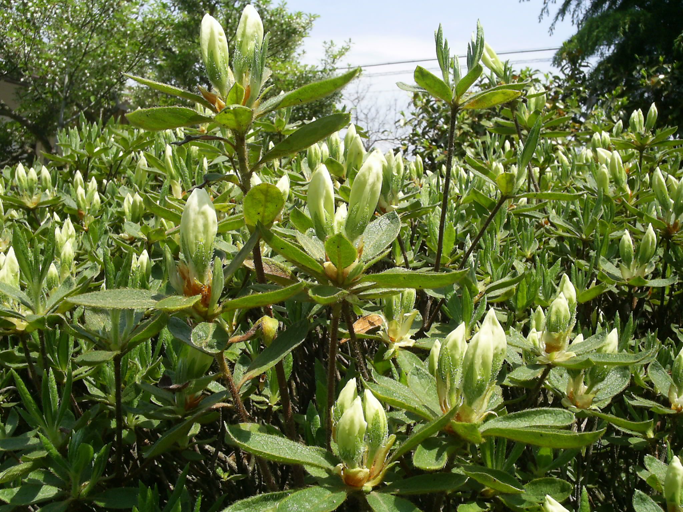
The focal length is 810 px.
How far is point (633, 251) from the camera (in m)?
0.422
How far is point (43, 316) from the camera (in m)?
0.313
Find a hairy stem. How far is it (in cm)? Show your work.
Position in the image: (446, 187)
Edges: (436, 270), (454, 105)
Apparent size = sqrt((454 - 436)^2 + (270 - 105)^2) = 166 px
Actual size: about 7.4 cm
Distance = focal length * actual size / apparent size = 810 * 7.4 / 166 = 36.1 cm
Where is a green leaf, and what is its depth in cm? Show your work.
Position in the image: (546, 436)
Edges: (482, 432), (600, 437)
Apparent size = sqrt((600 - 482)^2 + (437 - 432)^2) = 118 px
Actual size: about 3.4 cm
Distance = focal length * actual size / apparent size = 810 * 3.4 / 118 = 23.3 cm
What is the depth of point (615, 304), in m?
0.495
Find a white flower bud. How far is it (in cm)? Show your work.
Position in the image: (215, 54)
Edges: (207, 13), (224, 97)
Apparent size = sqrt((224 - 207)^2 + (97 - 13)^2) = 86 px
Actual size: about 3.0 cm
Distance = focal length * actual size / apparent size = 810 * 3.0 / 86 = 28.3 cm
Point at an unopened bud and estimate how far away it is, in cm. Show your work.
Position in the image: (484, 361)
Edges: (466, 418), (494, 312)
Apparent size = sqrt((494 - 466)^2 + (418 - 312)^2) = 110 px
Actual size: about 3.4 cm
Distance = focal length * actual size / apparent size = 810 * 3.4 / 110 = 25.0 cm
